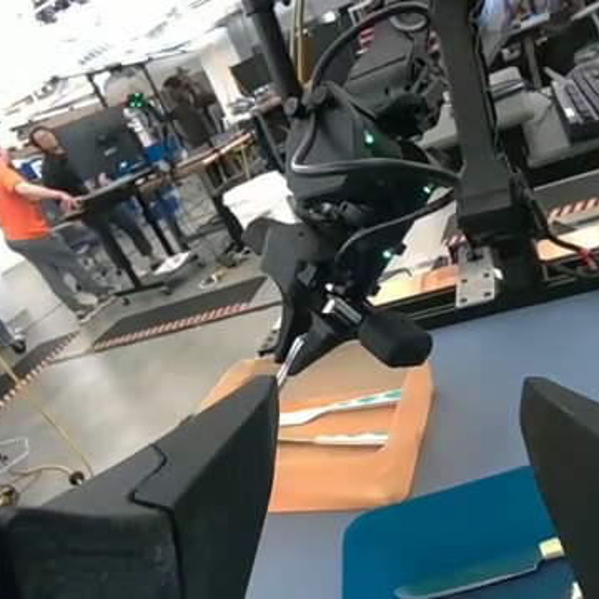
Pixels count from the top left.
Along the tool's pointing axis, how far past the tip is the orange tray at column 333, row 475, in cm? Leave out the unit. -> 30.9
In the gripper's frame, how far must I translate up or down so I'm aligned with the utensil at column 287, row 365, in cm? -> down: 15.4
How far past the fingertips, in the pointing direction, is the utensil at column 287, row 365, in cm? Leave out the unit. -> 32.6
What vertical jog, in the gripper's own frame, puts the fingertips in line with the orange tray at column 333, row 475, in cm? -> down: 25.6
